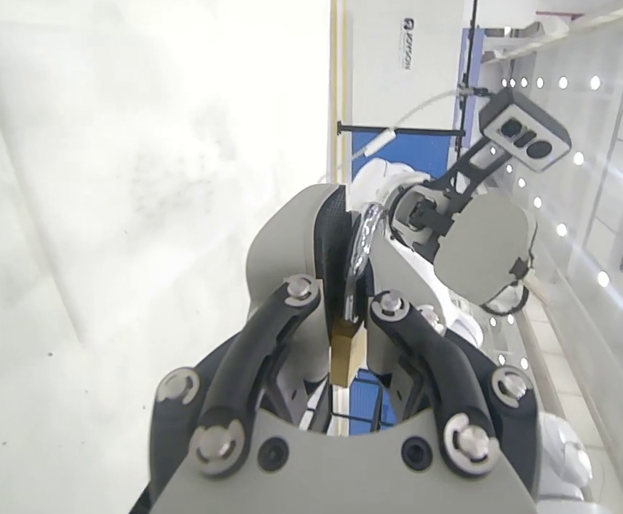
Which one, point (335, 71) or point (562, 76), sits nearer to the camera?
point (335, 71)

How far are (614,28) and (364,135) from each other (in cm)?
486.5

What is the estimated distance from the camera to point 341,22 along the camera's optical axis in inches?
114.89

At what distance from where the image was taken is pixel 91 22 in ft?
0.669

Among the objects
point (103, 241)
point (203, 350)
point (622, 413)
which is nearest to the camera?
point (103, 241)

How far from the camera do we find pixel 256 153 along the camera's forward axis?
442 mm

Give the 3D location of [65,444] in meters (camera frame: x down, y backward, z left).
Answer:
(0.129, -0.259, 0.170)

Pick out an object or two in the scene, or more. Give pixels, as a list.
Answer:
- silver shackle (361, 241)

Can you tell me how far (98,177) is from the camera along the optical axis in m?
0.237

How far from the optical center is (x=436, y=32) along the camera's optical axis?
2658mm

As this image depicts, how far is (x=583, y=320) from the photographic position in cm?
533.3

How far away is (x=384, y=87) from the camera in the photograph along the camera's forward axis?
120.85 inches

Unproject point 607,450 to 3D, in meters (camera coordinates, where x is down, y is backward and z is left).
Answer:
(3.002, -4.725, -4.462)

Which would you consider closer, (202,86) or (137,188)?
(137,188)

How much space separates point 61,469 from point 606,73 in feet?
23.374

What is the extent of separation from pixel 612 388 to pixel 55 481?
6.871 metres

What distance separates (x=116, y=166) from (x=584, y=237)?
6.896 m

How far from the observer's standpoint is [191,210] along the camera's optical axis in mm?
340
